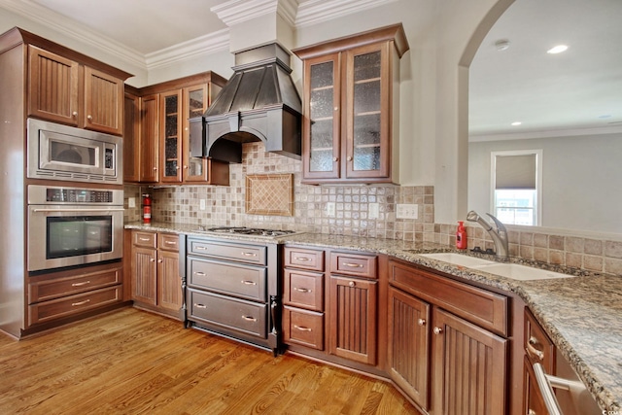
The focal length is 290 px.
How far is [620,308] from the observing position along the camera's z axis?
926mm

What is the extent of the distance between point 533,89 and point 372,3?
9.76ft

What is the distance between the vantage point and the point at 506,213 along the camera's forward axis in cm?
651

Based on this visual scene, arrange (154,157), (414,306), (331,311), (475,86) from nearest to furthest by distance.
(414,306) < (331,311) < (154,157) < (475,86)

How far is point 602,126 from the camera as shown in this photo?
18.7ft

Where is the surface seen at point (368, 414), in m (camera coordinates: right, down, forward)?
(0.33, 1.19, 1.67)

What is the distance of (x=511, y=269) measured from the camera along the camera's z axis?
1.56 meters

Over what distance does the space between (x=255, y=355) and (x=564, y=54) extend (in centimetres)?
427

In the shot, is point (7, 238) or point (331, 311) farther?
point (7, 238)

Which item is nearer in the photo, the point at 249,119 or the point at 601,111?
the point at 249,119

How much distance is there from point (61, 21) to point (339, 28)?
9.33 feet

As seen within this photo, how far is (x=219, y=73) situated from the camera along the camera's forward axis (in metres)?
3.34

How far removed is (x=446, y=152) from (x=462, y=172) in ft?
0.63

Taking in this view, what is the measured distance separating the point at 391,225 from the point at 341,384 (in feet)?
4.04

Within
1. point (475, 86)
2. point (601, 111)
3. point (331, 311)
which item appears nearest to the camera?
point (331, 311)

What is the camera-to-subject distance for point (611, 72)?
3521 millimetres

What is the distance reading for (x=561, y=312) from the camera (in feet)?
2.89

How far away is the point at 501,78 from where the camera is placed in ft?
12.1

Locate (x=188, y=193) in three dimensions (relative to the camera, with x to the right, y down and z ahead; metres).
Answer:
(-1.51, -0.17, 3.57)

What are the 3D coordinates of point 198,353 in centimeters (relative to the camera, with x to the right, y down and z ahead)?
(-89, 116, 231)

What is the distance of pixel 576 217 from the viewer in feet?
19.1

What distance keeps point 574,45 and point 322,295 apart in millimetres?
3476
